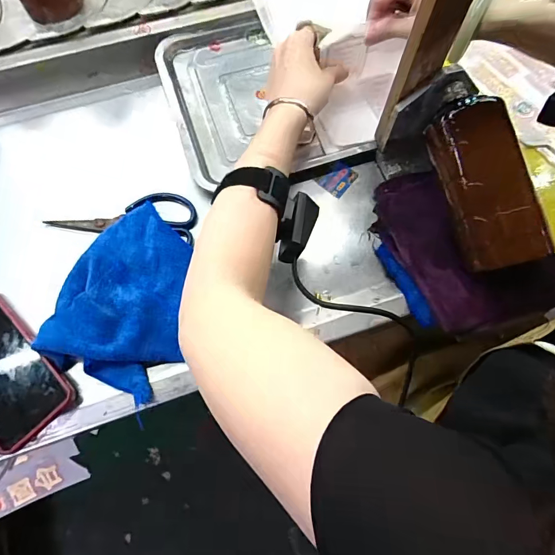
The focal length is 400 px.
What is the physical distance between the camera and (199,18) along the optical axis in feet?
1.795

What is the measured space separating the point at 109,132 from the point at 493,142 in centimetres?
47.1

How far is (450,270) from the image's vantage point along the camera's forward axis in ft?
1.349

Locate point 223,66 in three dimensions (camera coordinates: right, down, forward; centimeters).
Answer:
(-7.5, -29.5, 54.5)

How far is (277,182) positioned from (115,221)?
230 millimetres

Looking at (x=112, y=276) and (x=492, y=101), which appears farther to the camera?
(x=112, y=276)

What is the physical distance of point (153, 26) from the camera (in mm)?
527

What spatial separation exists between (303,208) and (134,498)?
36.90 inches

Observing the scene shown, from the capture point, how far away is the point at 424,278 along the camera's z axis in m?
0.426

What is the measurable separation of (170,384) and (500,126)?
1.344 ft

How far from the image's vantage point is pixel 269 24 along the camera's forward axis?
59.1 cm

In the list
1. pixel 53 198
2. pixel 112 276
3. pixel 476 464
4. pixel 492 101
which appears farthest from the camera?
pixel 53 198

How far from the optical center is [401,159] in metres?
0.501

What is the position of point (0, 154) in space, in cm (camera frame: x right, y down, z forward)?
(-37.2, -16.6, 52.7)

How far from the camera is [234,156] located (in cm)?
50.5

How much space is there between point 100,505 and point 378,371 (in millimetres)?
825

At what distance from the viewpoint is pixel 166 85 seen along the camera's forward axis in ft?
1.768

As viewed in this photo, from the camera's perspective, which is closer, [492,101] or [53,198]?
[492,101]

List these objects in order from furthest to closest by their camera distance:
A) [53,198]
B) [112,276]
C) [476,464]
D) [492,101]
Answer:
[53,198] → [112,276] → [492,101] → [476,464]

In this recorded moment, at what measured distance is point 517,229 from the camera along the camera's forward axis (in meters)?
0.360

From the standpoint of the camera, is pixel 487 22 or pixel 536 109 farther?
pixel 536 109

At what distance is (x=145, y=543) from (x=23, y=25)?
109.0 centimetres

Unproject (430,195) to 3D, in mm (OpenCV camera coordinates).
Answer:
(176, -94, 453)
